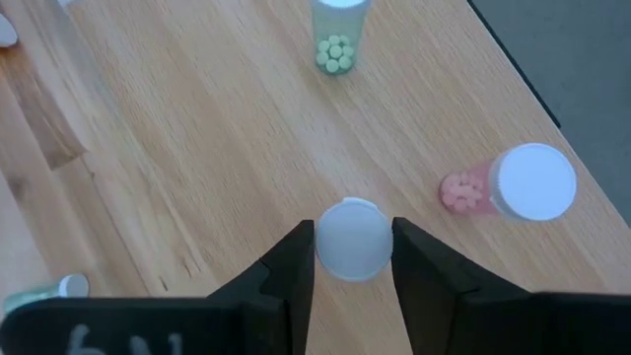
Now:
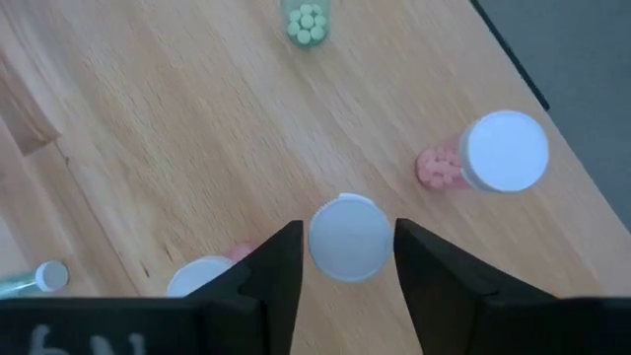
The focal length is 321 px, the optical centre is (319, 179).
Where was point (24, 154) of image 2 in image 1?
[51, 168]
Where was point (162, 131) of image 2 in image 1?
[196, 154]
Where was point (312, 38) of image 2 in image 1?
[339, 68]
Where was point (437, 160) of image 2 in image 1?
[461, 184]
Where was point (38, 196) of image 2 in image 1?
[64, 210]
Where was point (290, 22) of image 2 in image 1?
[319, 52]
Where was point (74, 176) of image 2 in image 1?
[98, 190]
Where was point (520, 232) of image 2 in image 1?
[541, 255]
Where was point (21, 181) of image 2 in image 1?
[48, 195]
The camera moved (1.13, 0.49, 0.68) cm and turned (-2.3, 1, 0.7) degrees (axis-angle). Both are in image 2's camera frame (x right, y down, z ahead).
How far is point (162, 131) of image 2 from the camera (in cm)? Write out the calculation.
Match in image 1: (196, 154)
Lens distortion: small
Corrected for the turn = (196, 154) rotated by (2.3, -1, -0.7) degrees = (189, 142)
Parallax in x = 189 − 162 = 27 px
Pixels from centre = 189 − 319 = -130 px
Depth = (focal length × move right − pixels from centre × move ahead) / parallax = (321 × 1.13 − (-130) × 0.68) / 27 = (362.73 − (-88.4)) / 27 = 451.13 / 27 = 16.7 cm
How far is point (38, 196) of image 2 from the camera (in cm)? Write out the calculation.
Match in image 1: (64, 210)
Lens distortion: small
Corrected for the turn = (64, 210) rotated by (2.3, -1, -0.7) degrees = (56, 201)
Parallax in x = 56 − 38 = 18 px
Pixels from centre = 56 − 319 = -263 px
Depth = (focal length × move right − pixels from centre × move ahead) / parallax = (321 × 1.13 − (-263) × 0.68) / 18 = (362.73 − (-178.84)) / 18 = 541.57 / 18 = 30.1 cm
